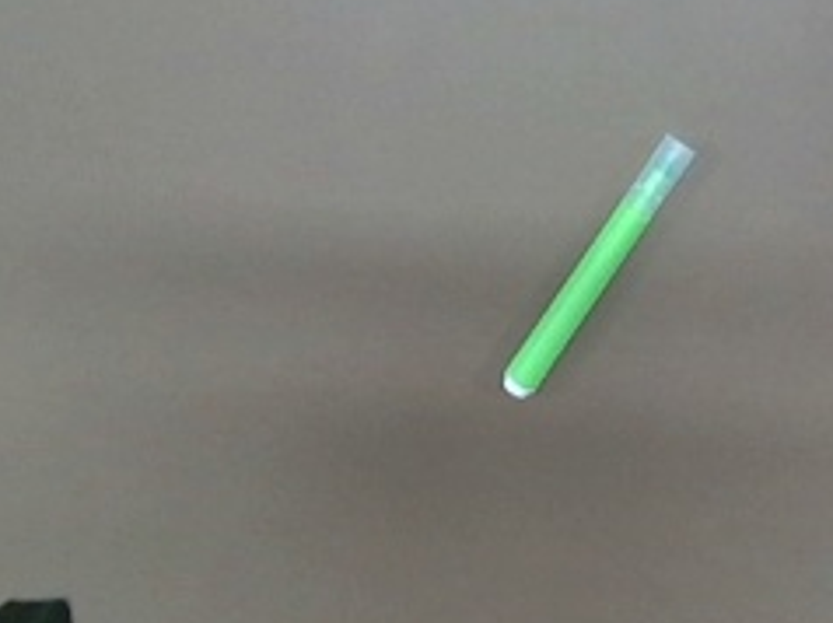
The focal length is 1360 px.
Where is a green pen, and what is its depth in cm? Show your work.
Position in the image: (673, 152)
Endpoints: (511, 395), (682, 143)
Size in pixels = √((682 - 511)² + (395 - 143)²) = 305 px
True size ≈ 13.2 cm
Distance = focal length × true size / size in pixels = 1360 × 13.2 / 305 = 58.9 cm
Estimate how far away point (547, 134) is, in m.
0.582
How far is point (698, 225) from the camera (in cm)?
58.7
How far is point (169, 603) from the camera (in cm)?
60.8
